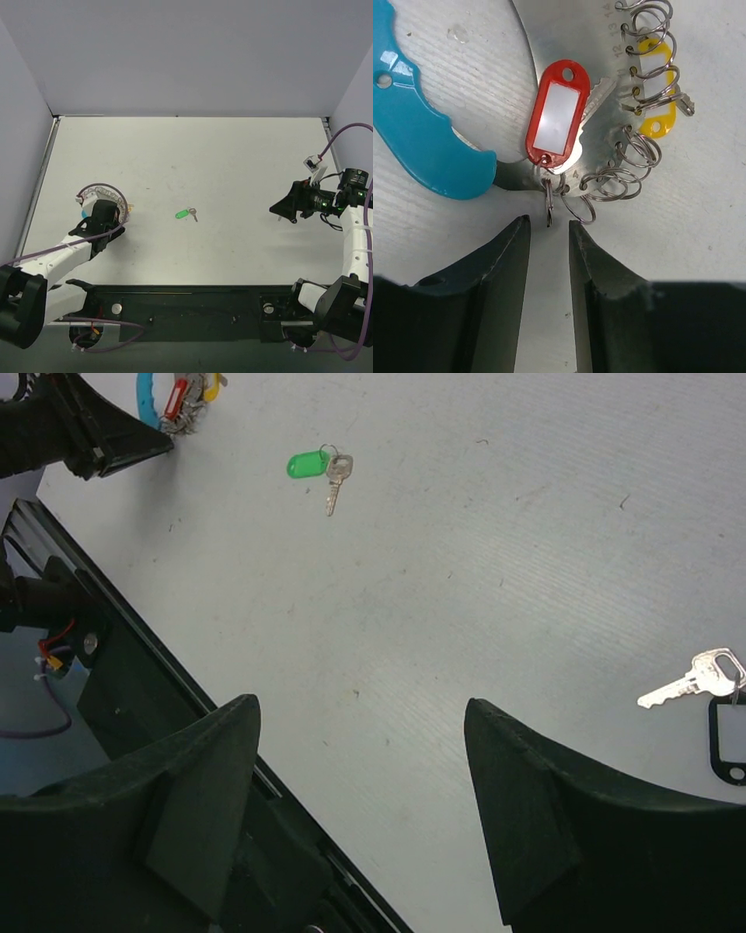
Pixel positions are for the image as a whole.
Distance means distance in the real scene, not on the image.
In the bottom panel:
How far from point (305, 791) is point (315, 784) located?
1.3 cm

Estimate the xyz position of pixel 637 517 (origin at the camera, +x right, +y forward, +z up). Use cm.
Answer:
(16.0, 27.3, 8.0)

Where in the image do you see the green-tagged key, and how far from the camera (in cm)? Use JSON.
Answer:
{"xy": [317, 465], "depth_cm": 41.0}

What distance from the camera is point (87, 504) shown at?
630 millimetres

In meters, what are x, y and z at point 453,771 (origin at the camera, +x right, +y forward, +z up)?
(0.058, 0.318, -0.083)

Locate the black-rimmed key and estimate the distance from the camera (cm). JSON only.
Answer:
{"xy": [680, 689], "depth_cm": 25.3}

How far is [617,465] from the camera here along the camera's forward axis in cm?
28.1

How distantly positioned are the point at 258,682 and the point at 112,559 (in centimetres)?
31.3

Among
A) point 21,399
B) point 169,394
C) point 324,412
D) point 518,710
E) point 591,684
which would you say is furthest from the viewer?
point 169,394

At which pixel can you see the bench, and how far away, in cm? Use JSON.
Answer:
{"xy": [526, 548], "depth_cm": 30.6}

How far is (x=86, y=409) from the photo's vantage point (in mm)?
443

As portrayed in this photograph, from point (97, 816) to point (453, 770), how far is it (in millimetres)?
281

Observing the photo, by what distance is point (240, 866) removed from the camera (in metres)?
0.413

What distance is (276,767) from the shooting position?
403mm

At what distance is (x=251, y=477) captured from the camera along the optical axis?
455mm

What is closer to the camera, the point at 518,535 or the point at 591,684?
the point at 591,684

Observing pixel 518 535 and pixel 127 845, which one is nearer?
pixel 127 845

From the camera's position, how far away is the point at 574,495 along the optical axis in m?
0.293

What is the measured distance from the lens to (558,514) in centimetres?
29.7

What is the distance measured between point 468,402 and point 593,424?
0.308 ft
